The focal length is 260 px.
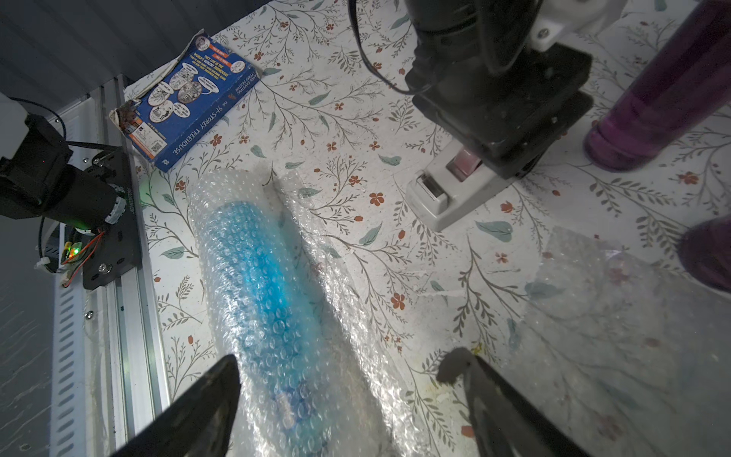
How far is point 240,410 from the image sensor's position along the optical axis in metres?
0.174

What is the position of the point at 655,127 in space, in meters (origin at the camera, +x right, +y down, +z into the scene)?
(0.224, -0.067, 0.190)

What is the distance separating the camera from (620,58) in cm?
29.1

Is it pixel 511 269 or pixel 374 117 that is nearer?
pixel 511 269

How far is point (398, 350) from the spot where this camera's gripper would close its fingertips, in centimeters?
14.4

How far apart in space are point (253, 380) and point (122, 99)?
1.805ft

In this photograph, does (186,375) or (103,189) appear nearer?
(186,375)

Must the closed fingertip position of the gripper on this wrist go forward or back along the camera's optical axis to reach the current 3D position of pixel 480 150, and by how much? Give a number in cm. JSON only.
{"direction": "forward", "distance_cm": 7.0}

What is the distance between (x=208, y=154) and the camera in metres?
0.362

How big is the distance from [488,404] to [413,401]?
0.157m

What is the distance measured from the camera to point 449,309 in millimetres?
228

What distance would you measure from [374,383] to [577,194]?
0.250 meters

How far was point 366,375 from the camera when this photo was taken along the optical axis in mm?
221

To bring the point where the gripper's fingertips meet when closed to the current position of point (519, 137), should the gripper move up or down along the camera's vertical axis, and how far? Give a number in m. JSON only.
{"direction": "up", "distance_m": 0.098}

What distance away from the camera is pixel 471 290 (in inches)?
9.08

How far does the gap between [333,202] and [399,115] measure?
0.135 m

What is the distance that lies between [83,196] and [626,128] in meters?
0.557

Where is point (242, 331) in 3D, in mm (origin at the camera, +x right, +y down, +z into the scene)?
(-86, 77, 198)

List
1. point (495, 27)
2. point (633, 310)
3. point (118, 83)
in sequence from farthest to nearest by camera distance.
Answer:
point (118, 83)
point (633, 310)
point (495, 27)

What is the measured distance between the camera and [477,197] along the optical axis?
229 millimetres

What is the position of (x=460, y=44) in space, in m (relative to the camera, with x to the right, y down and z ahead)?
(0.050, -0.079, 0.120)

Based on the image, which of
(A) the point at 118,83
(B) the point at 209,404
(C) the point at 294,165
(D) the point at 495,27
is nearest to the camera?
(B) the point at 209,404

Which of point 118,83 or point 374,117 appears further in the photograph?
point 118,83

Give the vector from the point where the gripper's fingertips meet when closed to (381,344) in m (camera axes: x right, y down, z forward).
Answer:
(0.024, 0.049, 0.133)

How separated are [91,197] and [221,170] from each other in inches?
7.16

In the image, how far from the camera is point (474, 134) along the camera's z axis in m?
0.155

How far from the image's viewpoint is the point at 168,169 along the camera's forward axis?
14.35 inches
